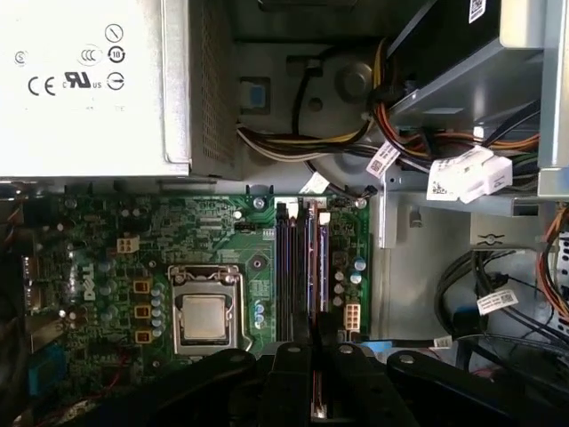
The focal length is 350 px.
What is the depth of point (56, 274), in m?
0.250
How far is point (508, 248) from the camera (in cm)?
21.2
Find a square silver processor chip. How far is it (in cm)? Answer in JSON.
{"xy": [204, 322], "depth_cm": 25.0}
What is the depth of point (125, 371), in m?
0.257
